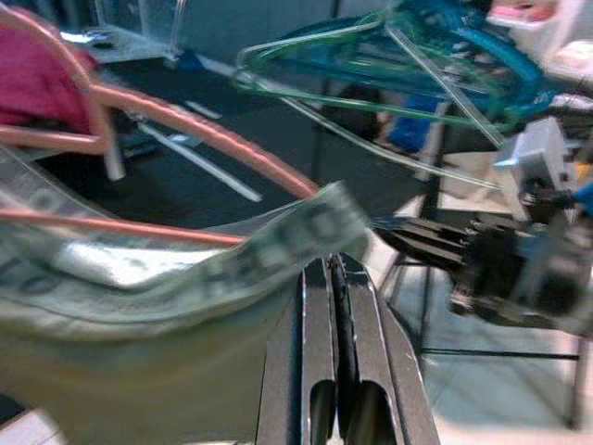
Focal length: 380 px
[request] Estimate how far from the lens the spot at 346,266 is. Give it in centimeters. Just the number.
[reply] 9.3
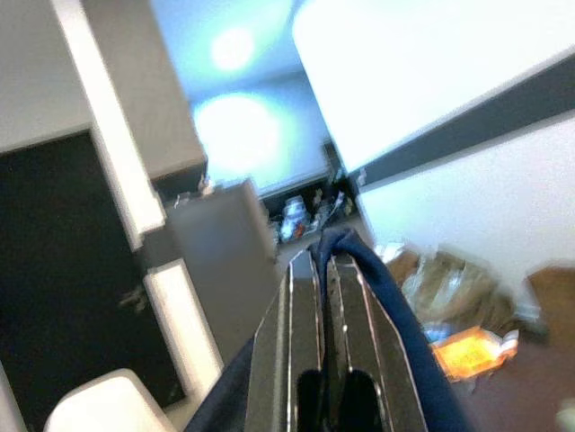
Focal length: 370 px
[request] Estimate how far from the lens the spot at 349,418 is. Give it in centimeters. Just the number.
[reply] 6.8
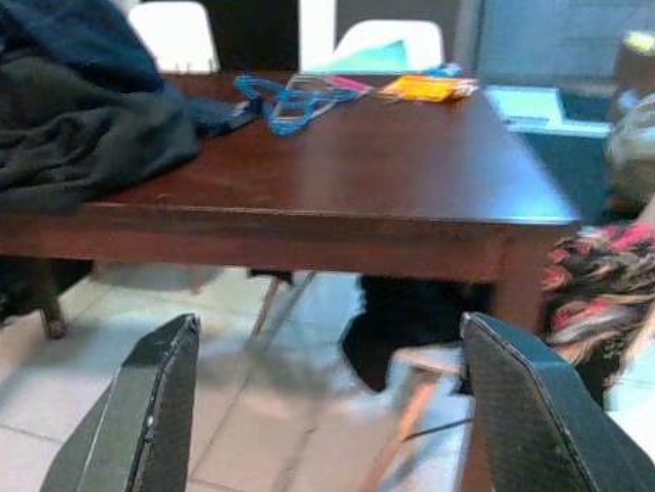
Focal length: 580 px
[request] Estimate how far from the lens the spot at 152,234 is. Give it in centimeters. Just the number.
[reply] 55.6
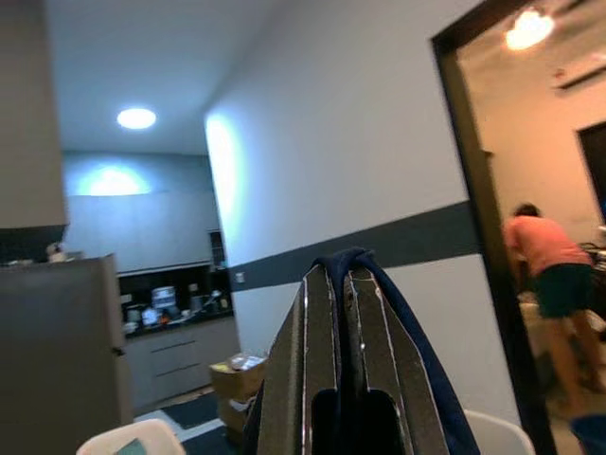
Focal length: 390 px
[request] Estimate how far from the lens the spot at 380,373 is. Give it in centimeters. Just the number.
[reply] 6.8
